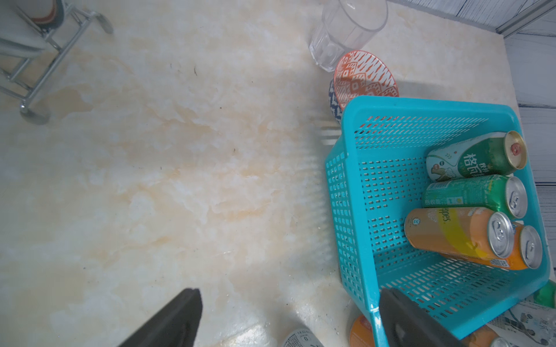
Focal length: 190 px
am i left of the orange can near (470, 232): Yes.
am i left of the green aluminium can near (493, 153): Yes.
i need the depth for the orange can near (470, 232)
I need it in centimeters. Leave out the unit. 24.2
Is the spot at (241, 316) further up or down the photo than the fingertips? Down.
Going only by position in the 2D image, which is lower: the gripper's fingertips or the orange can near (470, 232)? The gripper's fingertips.
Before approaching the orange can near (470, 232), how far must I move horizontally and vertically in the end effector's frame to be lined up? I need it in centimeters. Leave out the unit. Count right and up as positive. 23.2, -7.3
